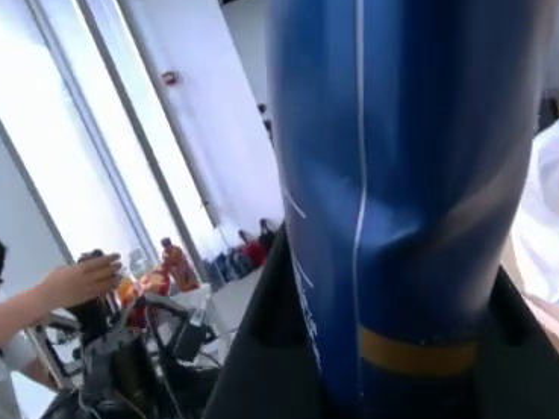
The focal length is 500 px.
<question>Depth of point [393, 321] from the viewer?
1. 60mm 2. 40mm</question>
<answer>1</answer>
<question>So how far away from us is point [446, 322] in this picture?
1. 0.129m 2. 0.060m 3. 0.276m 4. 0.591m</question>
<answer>2</answer>
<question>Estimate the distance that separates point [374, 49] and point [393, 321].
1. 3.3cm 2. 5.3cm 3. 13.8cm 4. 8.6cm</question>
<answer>1</answer>
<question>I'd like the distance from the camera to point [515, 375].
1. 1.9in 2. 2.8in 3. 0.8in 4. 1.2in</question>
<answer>2</answer>
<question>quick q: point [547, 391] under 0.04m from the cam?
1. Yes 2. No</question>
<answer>2</answer>
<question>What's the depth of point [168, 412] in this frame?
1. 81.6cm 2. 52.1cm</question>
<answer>2</answer>
